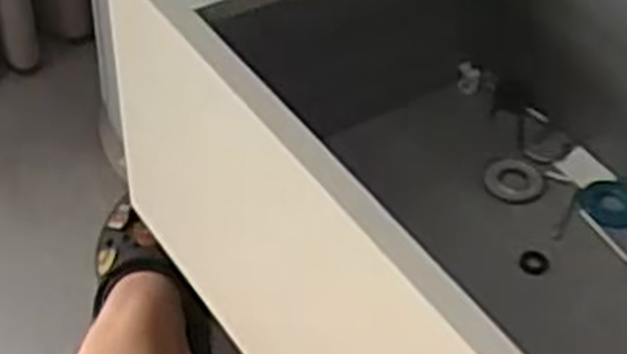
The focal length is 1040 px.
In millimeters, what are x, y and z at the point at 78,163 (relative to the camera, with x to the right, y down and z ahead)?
(-249, -14, 1118)

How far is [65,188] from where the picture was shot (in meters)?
1.099

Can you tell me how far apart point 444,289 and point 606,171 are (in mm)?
345

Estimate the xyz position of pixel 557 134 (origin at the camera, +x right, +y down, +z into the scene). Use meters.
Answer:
(0.186, -0.032, 0.788)

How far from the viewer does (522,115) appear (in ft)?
2.623

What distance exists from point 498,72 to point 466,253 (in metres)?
0.184

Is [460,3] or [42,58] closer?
[460,3]

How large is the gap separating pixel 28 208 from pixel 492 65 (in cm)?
51.6

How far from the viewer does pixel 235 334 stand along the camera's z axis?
26.91 inches

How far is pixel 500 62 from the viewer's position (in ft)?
2.694

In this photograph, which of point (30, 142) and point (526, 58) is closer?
point (526, 58)

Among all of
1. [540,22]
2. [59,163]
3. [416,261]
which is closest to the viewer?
[416,261]

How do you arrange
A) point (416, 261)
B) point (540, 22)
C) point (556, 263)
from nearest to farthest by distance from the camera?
1. point (416, 261)
2. point (556, 263)
3. point (540, 22)

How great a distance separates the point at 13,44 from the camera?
118.5cm

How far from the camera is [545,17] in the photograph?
770 mm

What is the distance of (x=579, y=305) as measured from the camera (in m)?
0.677

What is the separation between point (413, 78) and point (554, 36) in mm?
146

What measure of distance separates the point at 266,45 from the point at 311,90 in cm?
5.5

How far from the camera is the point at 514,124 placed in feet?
2.602

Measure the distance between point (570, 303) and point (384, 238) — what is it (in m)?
0.251

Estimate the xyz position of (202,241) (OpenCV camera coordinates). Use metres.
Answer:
(-0.073, 0.042, 0.688)

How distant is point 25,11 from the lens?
1.171 m

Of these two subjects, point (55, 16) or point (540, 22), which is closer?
point (540, 22)
